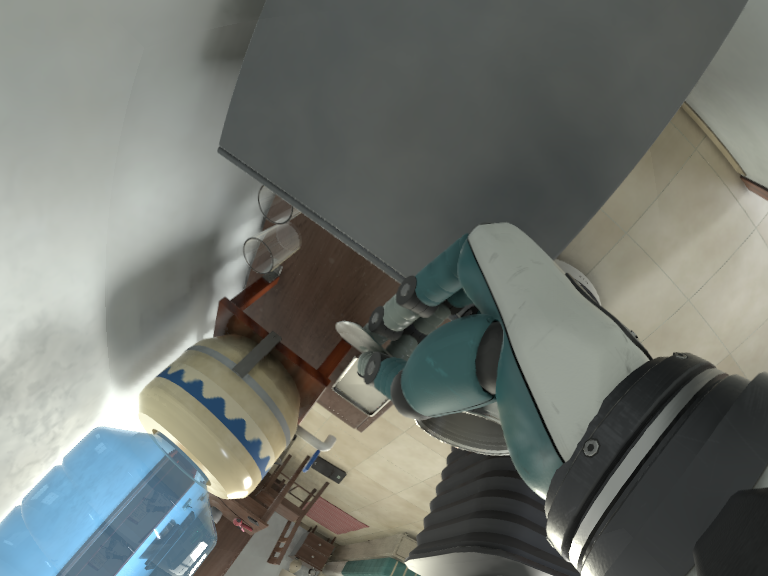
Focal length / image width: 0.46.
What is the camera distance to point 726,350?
1.038 m

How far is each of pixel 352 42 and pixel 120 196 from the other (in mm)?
280

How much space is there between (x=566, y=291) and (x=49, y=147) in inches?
13.90

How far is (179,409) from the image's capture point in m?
0.416

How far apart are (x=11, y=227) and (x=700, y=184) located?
1.609 metres

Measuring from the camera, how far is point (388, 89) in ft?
0.715

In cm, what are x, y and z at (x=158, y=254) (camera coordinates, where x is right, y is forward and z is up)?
(-30.8, 41.6, 4.6)

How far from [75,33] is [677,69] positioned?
40.4cm

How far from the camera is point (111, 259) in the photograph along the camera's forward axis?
33.2cm

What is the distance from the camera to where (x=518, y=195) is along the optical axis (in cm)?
22.0

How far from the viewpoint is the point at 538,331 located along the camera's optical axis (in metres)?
0.081

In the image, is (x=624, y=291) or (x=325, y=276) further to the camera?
(x=624, y=291)

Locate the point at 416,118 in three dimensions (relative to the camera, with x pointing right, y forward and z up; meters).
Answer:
(0.022, 0.221, 0.115)

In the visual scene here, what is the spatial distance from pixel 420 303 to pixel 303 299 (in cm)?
56.3

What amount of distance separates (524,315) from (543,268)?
2.3 centimetres

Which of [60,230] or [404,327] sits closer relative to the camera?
[404,327]

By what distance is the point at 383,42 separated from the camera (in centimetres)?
20.1

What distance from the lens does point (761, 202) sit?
0.745 m

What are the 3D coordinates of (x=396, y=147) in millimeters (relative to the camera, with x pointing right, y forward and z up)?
(9, 237, 99)

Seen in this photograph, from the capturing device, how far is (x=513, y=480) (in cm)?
57.9

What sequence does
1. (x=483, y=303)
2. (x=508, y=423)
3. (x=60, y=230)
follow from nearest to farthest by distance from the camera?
(x=508, y=423) → (x=483, y=303) → (x=60, y=230)

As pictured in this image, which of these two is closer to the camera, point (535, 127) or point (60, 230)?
point (535, 127)

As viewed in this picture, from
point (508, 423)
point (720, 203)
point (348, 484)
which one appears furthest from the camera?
point (348, 484)
